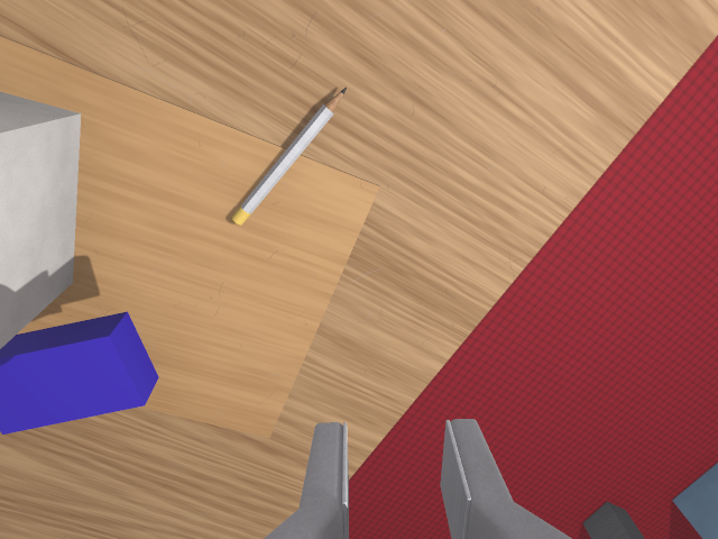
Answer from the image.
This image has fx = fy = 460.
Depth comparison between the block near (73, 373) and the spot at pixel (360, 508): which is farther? spot at pixel (360, 508)
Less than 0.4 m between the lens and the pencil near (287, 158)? yes
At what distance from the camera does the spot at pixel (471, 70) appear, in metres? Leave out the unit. 0.270
